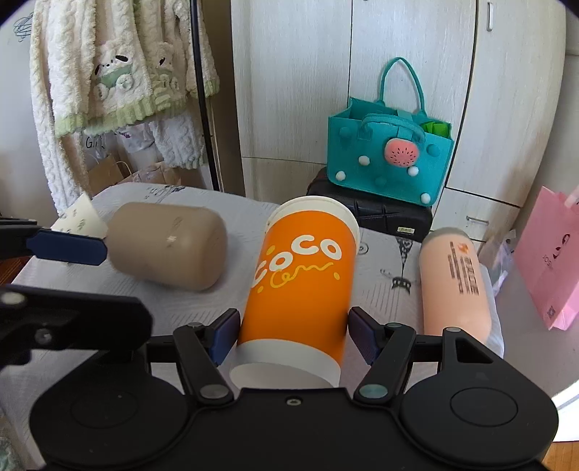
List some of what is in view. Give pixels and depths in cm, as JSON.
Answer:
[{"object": "white patterned table", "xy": [203, 301], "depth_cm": 23.4}, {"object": "peach cup", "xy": [456, 286], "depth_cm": 18.0}]

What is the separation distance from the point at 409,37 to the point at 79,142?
103.8cm

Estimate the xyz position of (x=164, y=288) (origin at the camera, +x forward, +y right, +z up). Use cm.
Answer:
(24.3, -12.4, -3.5)

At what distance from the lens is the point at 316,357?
4.43 inches

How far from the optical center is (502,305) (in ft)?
2.309

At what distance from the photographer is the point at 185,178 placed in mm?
1010

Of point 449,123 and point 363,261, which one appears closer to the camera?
point 363,261

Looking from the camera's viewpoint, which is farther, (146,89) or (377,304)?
(146,89)

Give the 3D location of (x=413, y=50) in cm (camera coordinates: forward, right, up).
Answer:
(51.0, 32.5, 53.6)

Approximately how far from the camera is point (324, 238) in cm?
15.8

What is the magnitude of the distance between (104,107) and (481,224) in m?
1.220

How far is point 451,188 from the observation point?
750mm

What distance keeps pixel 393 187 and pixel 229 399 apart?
649mm

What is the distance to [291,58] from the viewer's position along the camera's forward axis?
24.19 inches

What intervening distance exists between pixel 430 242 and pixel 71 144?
3.213 feet

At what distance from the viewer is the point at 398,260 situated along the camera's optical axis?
0.902 ft

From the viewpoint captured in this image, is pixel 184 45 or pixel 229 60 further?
pixel 229 60

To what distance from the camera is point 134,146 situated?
1031 millimetres
